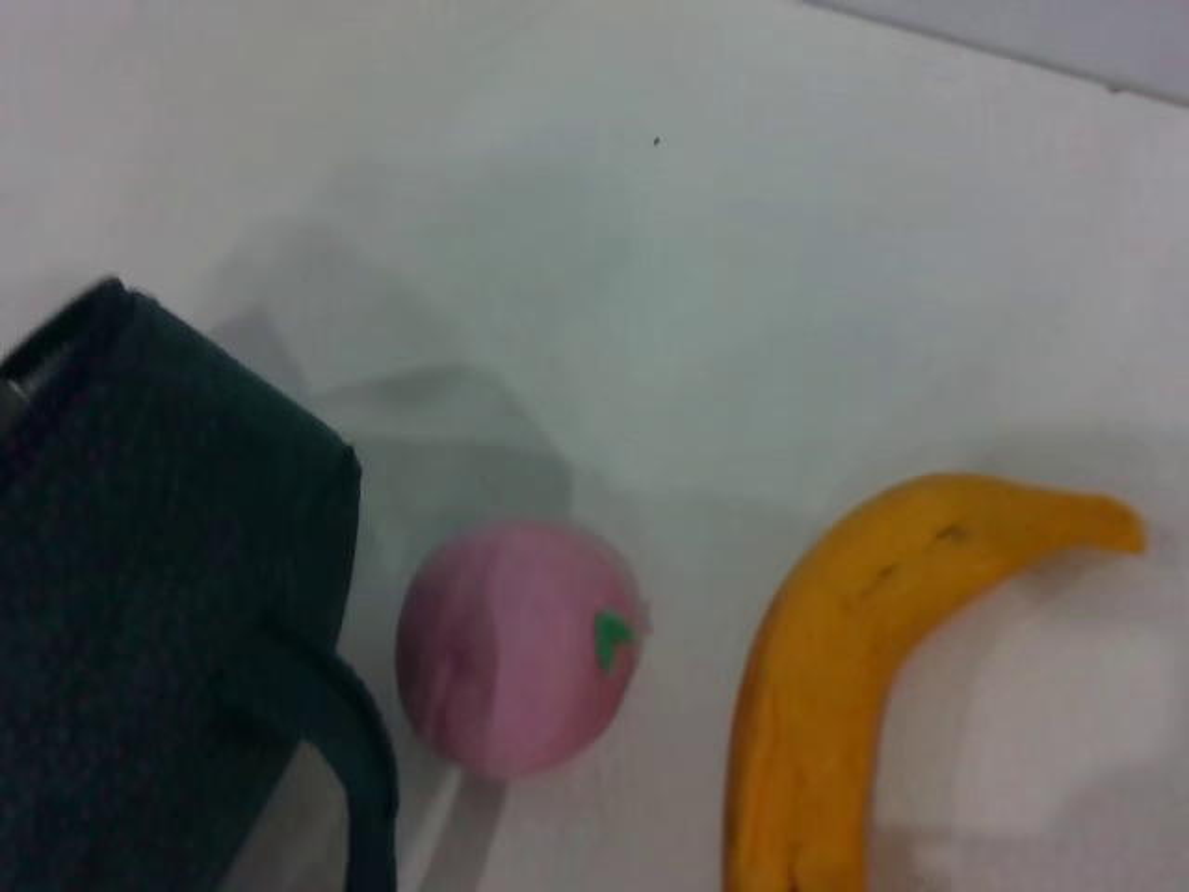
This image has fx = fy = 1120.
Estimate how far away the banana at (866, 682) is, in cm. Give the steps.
Actual size ≈ 11.4 cm
Opposite edges: (724, 855), (1027, 488)
Apparent size = sqrt((1027 - 724)^2 + (855 - 488)^2) = 476 px
Distance from the camera = focal length * actual size / apparent size = 1120 * 11.4 / 476 = 26.8 cm
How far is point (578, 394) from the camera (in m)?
0.343
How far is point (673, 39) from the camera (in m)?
0.393
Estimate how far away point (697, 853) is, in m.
0.284
